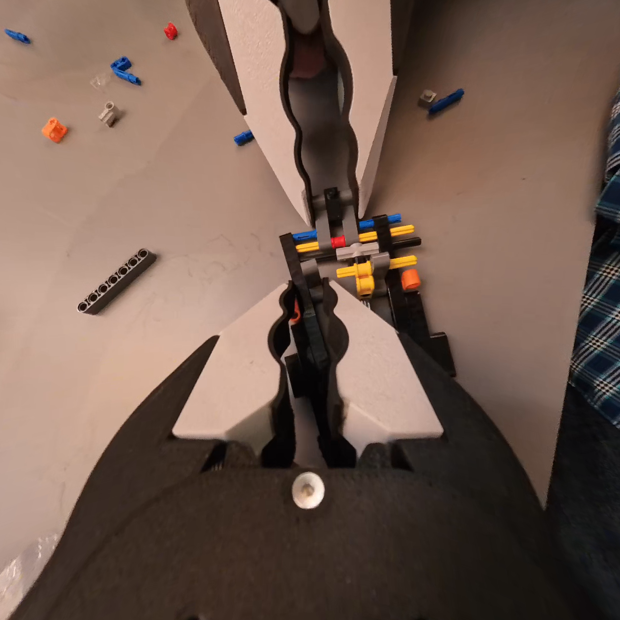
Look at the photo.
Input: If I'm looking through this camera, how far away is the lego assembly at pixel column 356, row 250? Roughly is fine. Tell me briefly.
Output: Approximately 15 centimetres.
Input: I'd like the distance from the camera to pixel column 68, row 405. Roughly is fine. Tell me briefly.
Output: Close to 16 centimetres.
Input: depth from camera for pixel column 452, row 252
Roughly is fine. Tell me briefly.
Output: Roughly 15 centimetres from the viewpoint.
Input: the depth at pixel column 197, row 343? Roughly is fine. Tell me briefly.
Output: Pixel column 197, row 343 sits about 16 centimetres away.
